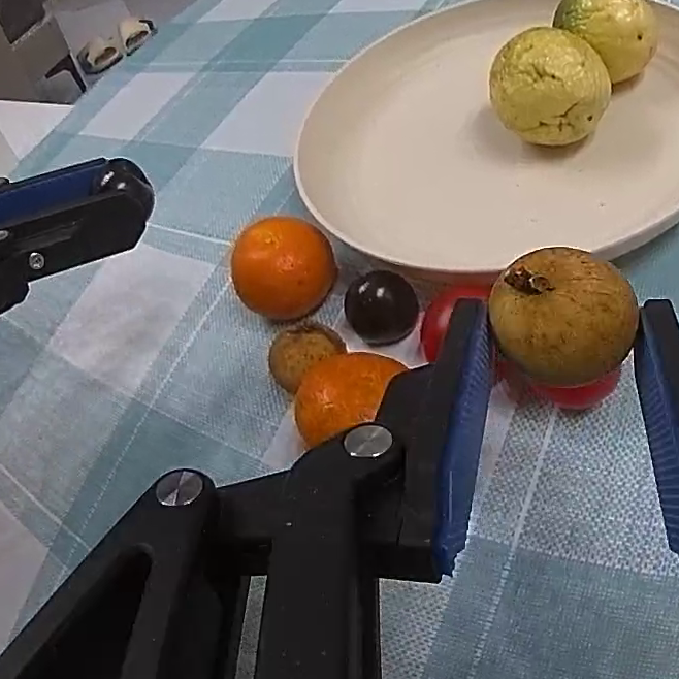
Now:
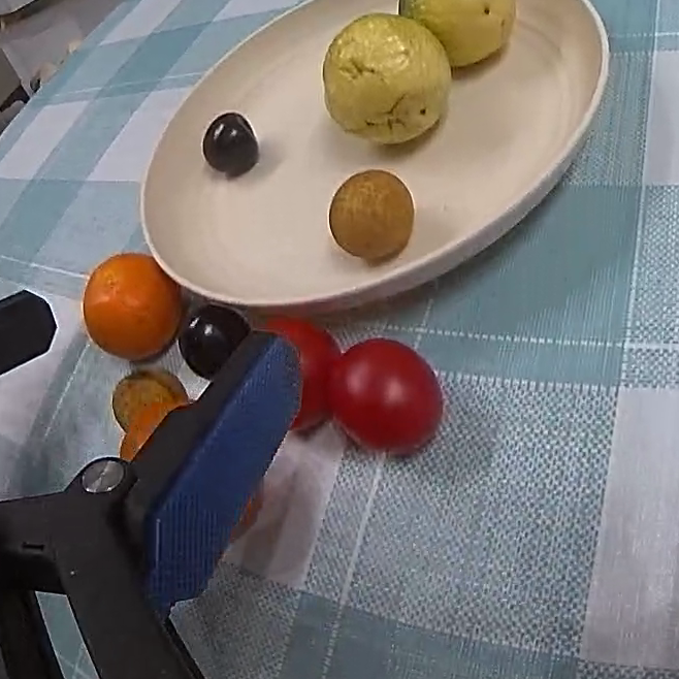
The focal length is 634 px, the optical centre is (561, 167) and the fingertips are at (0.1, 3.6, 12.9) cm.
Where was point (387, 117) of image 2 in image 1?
[560, 119]
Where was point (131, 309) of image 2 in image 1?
[291, 268]
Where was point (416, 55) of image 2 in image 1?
[590, 67]
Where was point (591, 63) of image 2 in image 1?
out of view
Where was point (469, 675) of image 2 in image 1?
[635, 603]
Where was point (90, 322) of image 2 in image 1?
[239, 278]
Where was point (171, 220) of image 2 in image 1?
[334, 189]
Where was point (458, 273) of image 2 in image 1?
[618, 261]
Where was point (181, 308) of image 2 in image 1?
[334, 270]
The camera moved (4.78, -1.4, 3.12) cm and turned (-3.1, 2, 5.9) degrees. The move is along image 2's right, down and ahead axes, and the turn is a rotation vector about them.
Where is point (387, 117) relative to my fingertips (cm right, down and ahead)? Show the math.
Same point in image 1: (560, 119)
Lens distortion: small
Corrected for the turn = (560, 119) rotated by (3.1, -2, -5.9) degrees = (531, 86)
Parallax in x = 531 - 387 = 144 px
Pixels from centre = 531 - 561 = -30 px
Depth = (focal length * move right - pixels from centre * move ahead) / parallax = (634 * 4.78 - (-30) * 3.12) / 144 = (3030.52 - (-93.6)) / 144 = 3124.12 / 144 = 21.7 cm
Right of the camera ≈ -6.1 cm
Down from the camera ≈ -1.8 cm
From the fingertips = (right, down, depth) - fingertips = (-6.1, -1.8, 21.7) - (0.1, 3.6, 12.9) = (-6.2, -5.4, 8.8) cm
Would the fingertips close on that exact spot? no
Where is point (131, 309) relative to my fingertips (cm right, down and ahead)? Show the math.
Same point in image 1: (291, 268)
Lens distortion: too large to triangulate
Estimated depth ≈ 17.5 cm
Right of the camera ≈ -14.6 cm
Down from the camera ≈ 4.8 cm
From the fingertips = (right, down, depth) - fingertips = (-14.6, 4.8, 17.5) - (0.1, 3.6, 12.9) = (-14.7, 1.2, 4.6) cm
Would the fingertips close on that exact spot? no
